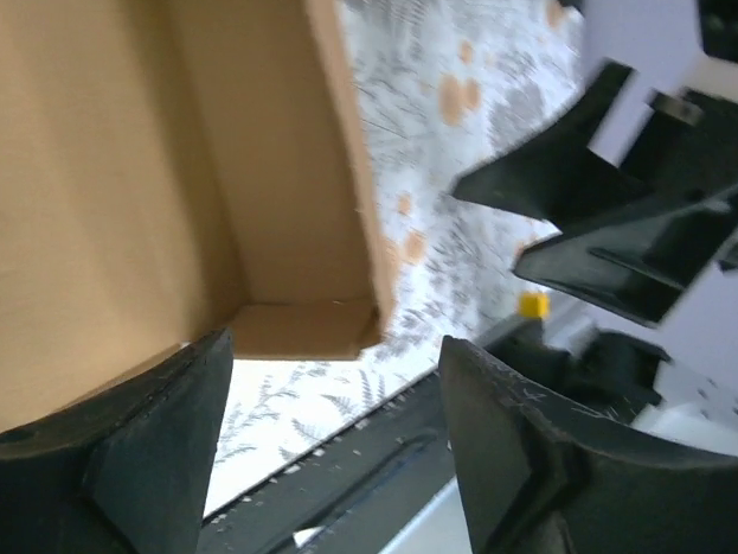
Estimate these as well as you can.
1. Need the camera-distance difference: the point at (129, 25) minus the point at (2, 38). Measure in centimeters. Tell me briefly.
Roughly 3.9 cm.
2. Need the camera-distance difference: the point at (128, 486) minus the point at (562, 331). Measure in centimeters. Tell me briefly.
Roughly -65.5 cm.
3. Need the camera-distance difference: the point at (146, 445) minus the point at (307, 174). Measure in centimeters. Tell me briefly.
Roughly -16.3 cm.
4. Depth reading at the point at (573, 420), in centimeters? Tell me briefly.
8.5 cm, roughly.
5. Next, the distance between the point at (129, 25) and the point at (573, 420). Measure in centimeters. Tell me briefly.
25.5 cm or so.
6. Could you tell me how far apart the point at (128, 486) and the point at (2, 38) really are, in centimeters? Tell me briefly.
Approximately 20.8 cm.
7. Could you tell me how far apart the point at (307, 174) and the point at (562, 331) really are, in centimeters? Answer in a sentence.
I'd say 58.6 cm.
